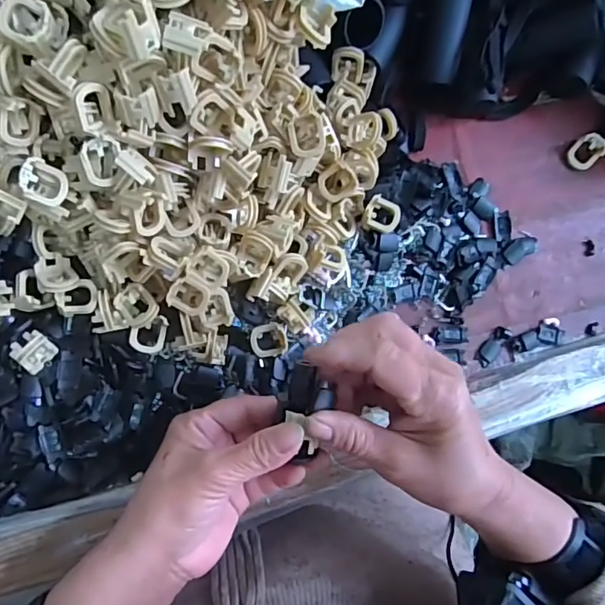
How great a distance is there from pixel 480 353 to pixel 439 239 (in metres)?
0.092

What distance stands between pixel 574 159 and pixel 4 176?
1.352 feet

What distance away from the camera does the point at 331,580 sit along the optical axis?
1.031 ft

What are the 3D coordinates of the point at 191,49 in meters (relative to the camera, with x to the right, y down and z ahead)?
(-0.055, -0.123, 0.256)

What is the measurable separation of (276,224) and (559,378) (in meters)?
0.240

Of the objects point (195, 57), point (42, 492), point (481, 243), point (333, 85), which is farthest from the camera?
point (481, 243)

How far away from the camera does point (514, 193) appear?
42.0cm

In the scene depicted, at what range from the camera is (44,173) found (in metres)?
0.275

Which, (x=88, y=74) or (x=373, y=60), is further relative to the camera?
(x=373, y=60)

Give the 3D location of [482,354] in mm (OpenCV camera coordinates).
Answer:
(136, 41, 391)

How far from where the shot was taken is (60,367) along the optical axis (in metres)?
0.304

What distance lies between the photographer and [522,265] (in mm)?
409

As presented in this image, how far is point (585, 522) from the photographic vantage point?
279 mm

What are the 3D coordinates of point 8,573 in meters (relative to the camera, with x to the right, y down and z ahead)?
(-0.176, 0.162, 0.281)

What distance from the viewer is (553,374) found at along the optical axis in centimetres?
38.2

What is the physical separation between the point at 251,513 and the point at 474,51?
355 mm

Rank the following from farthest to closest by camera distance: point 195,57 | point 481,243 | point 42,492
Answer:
point 481,243
point 42,492
point 195,57

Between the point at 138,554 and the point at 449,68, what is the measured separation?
1.220ft

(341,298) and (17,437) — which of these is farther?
(341,298)

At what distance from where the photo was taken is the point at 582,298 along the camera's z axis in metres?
0.414

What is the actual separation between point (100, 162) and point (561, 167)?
356 millimetres

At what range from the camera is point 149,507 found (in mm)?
238

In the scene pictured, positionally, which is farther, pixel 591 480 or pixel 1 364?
pixel 591 480
